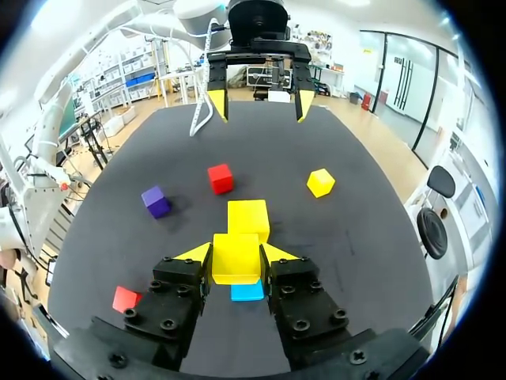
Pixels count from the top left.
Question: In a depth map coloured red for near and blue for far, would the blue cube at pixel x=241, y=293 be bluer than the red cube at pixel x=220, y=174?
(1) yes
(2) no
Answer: 2

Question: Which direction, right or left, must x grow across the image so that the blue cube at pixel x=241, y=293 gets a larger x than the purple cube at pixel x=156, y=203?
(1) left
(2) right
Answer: 2

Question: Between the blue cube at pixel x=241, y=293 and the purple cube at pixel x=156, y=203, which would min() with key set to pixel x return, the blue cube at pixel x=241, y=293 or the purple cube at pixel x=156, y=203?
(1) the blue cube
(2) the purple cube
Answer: 2

